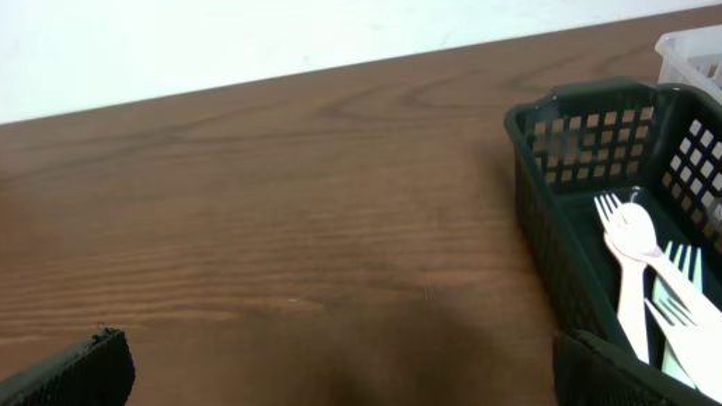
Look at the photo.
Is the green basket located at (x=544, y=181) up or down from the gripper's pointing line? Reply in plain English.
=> The gripper should go down.
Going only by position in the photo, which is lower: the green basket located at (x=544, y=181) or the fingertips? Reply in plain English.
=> The fingertips are lower in the photo.
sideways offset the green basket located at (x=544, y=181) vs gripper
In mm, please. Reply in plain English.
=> 124 mm to the right, more or less.
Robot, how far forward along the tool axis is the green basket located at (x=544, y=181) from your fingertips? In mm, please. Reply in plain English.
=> Roughly 177 mm ahead of the tips.
